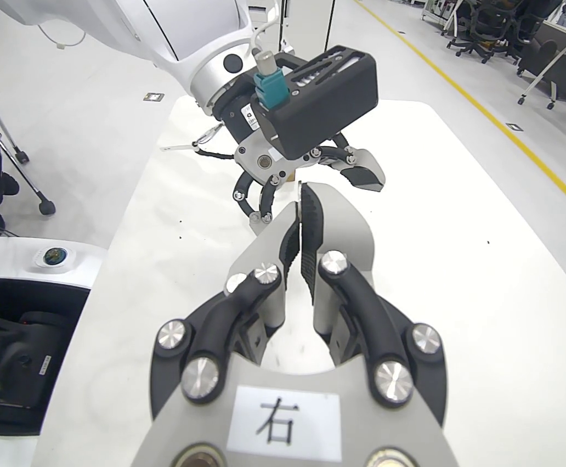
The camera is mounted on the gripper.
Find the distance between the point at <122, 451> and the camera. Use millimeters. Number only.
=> 210
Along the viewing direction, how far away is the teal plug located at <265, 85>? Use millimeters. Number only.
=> 118
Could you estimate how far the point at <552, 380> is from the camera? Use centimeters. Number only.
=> 25.6
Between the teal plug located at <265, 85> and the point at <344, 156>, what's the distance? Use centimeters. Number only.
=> 12.8
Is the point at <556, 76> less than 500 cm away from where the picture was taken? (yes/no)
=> Yes
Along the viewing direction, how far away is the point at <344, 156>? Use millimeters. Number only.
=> 230
